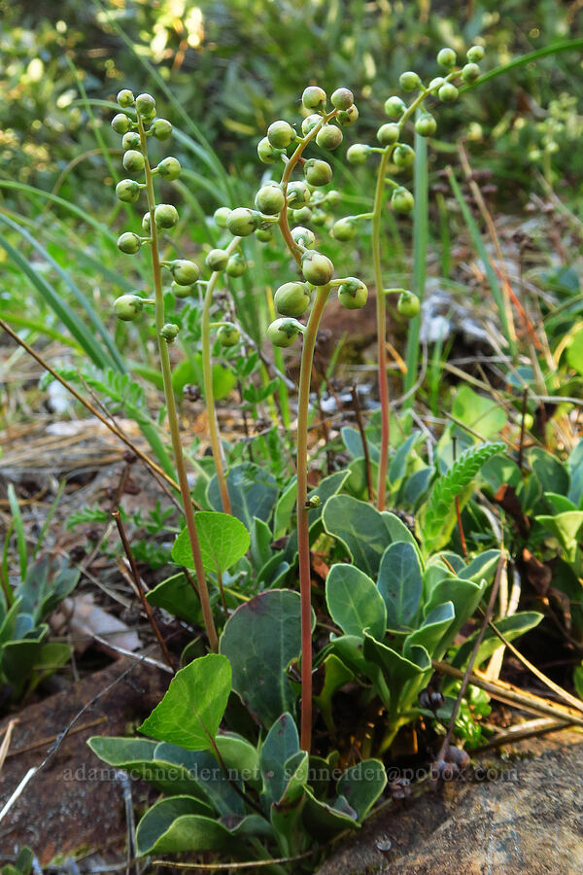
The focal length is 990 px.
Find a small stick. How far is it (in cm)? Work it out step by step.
Location: (141, 588)
Endpoints: (114, 510), (172, 670)
Span in the image = sqrt((172 - 114)**2 + (670 - 510)**2) = 170 px
True span ~ 6.5 cm
Distance = focal length * true span / span in the image = 990 * 6.5 / 170 = 37.9 cm
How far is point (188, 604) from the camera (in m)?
0.404
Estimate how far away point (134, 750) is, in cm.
37.5
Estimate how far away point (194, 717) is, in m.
0.337
